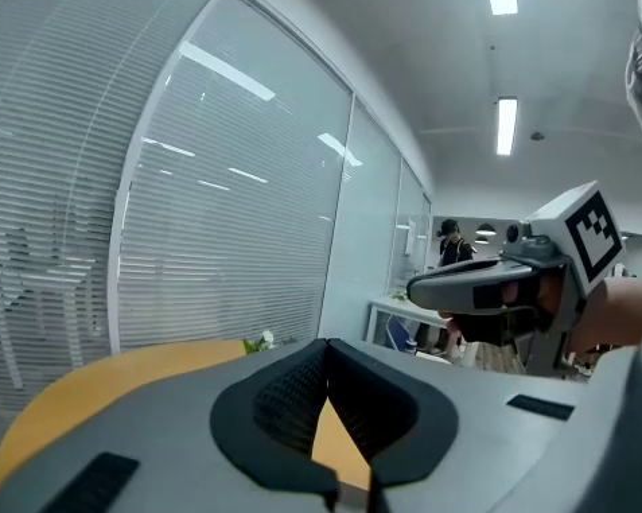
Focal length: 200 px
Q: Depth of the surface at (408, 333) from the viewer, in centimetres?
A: Roughly 140.9 cm.
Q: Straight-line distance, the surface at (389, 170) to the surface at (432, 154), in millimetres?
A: Around 2718 mm.
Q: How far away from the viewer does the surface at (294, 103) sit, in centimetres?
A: Estimated at 103.0 cm.
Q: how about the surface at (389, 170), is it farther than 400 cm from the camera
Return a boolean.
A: false
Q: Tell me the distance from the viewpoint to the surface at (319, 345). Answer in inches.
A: Estimated at 4.0 in.
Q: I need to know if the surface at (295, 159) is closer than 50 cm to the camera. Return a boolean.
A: false
